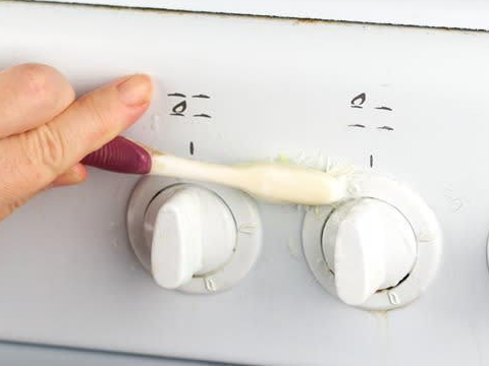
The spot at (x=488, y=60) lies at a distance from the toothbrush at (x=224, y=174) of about 12 cm.
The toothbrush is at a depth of 67 cm.
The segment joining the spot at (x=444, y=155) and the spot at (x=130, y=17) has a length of 15 cm.
